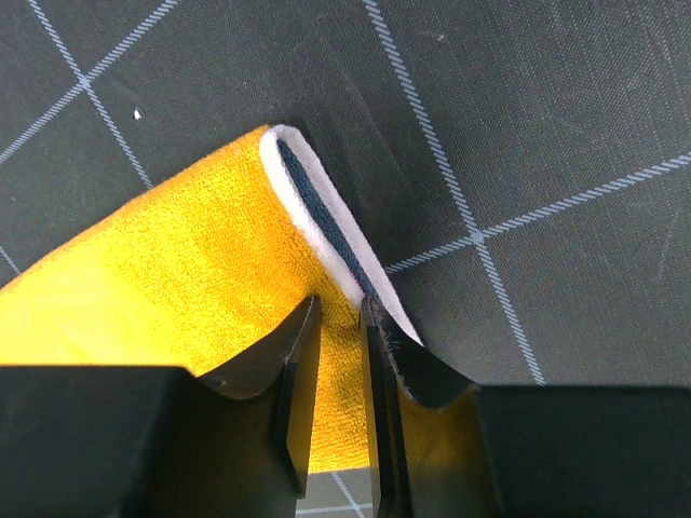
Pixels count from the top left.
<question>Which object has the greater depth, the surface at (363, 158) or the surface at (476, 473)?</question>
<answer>the surface at (363, 158)</answer>
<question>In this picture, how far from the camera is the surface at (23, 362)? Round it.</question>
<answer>about 8 inches</answer>
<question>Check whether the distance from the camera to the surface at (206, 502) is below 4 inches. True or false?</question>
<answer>true</answer>
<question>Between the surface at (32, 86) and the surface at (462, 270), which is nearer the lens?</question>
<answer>the surface at (462, 270)</answer>
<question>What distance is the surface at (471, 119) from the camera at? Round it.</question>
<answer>about 5 inches</answer>
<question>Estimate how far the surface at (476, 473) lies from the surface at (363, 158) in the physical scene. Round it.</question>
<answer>about 4 inches</answer>
